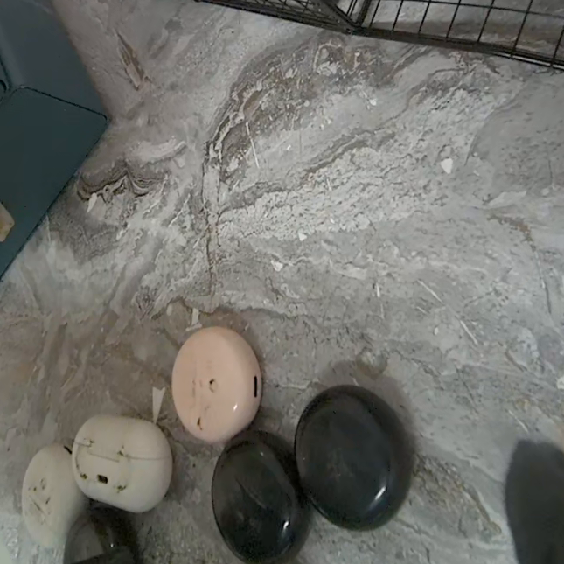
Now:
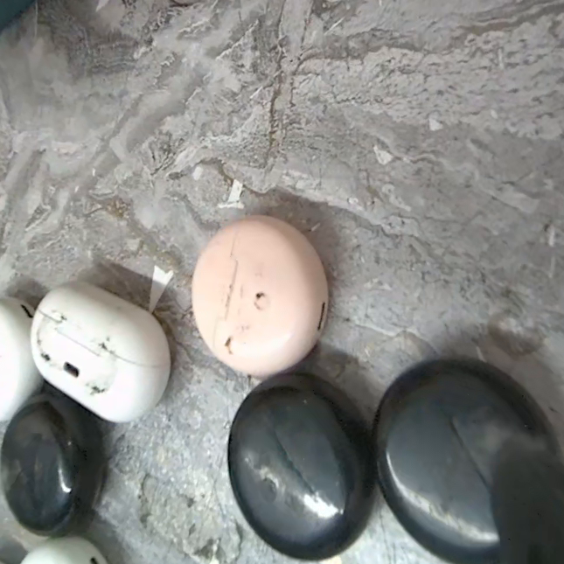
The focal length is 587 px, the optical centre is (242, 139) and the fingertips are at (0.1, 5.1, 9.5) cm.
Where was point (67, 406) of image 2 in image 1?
[105, 513]
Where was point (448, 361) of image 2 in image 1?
[332, 390]
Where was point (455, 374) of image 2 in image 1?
[336, 398]
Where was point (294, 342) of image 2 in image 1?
[240, 409]
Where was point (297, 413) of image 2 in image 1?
[251, 460]
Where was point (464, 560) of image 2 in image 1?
[369, 523]
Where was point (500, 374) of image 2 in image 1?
[366, 392]
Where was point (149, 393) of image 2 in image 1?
[157, 480]
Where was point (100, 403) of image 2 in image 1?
[124, 498]
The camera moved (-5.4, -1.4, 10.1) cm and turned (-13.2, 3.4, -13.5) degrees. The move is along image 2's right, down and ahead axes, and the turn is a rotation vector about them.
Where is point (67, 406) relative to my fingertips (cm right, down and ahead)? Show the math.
Same point in image 1: (105, 513)
Lens distortion: small, but non-square pixels can throw off triangulation
Depth ≈ 24.0 cm
Right of the camera ≈ -7.1 cm
Down from the camera ≈ 10.2 cm
Offset = (right, down, depth) - fingertips = (-7.1, 10.2, 24.0) - (0.1, 5.1, 9.5) = (-7.2, 5.1, 14.5) cm
Would closing now pinch that exact spot? no
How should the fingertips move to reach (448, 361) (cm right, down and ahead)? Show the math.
Same point in image 1: (332, 390)
Lens distortion: small
With the camera's turn undone = (332, 390) rotated by (13.2, -3.4, 13.5) degrees = (251, 251)
Disparity in x = 251 - 448 = -197 px
Pixels from centre = 251 - 242 = 9 px
Depth = (focal length × move right - pixels from centre × move ahead) / disparity = (587 × (-5.4) - 9 × 10.1) / (-197) = (-3169.8 - 90.9) / (-197) = -3260.7 / (-197) = 16.6 cm
Right of the camera ≈ 5.8 cm
Down from the camera ≈ 5.8 cm
Offset = (right, down, depth) - fingertips = (5.8, 5.8, 16.6) - (0.1, 5.1, 9.5) = (5.7, 0.7, 7.1) cm
Would closing now pinch that exact spot? no
